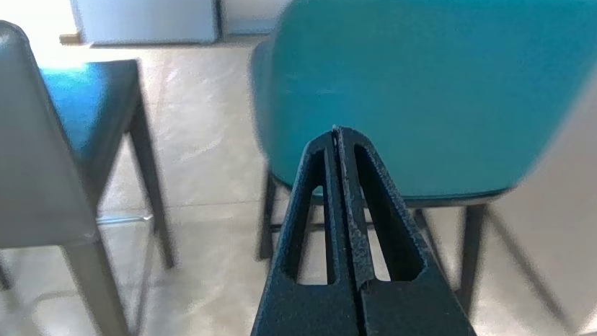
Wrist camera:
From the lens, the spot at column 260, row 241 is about 46.3 in away.
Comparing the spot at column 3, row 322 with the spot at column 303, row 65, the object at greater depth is the spot at column 3, row 322.
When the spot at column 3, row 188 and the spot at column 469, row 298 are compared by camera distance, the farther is the spot at column 469, row 298.
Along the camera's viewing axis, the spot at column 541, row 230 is 42.5 in out.
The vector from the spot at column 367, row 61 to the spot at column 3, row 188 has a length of 15.6 in.
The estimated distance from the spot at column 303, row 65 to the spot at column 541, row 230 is 34.5 in.
